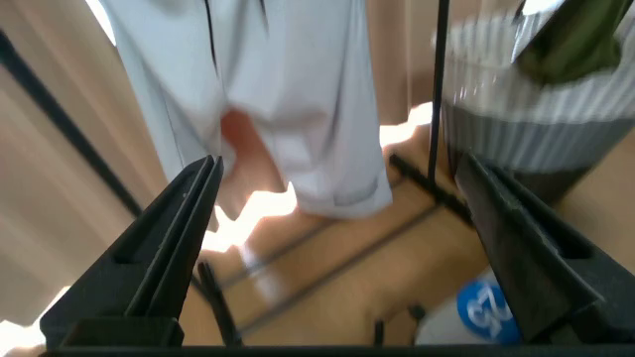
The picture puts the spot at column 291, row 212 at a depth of 1.104 m.
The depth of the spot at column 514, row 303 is 0.137 m.
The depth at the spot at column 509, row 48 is 0.907 m.
